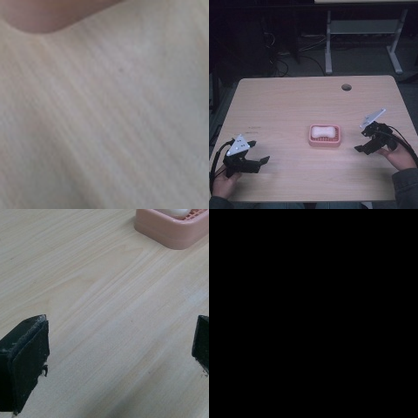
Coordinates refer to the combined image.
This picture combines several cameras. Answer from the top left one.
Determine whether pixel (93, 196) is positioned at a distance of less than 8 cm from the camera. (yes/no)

no

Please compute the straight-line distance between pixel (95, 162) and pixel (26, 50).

53 mm

